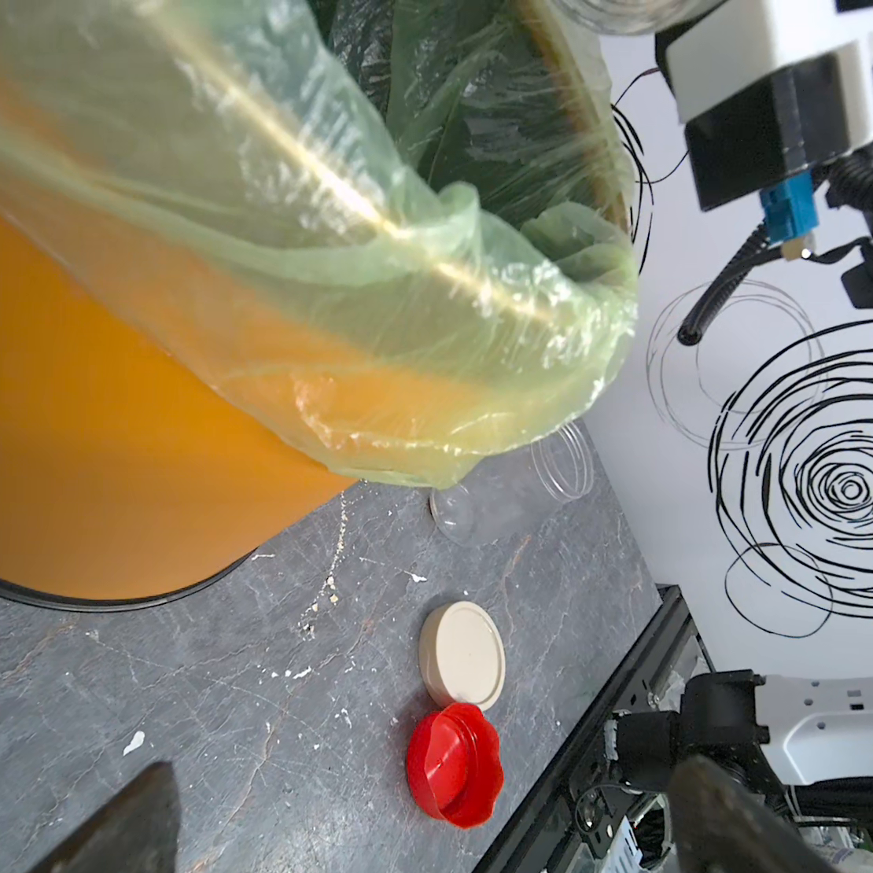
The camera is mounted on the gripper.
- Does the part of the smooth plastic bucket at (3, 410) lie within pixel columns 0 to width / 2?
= yes
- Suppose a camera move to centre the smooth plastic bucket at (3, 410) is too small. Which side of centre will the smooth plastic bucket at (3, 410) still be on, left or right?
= left
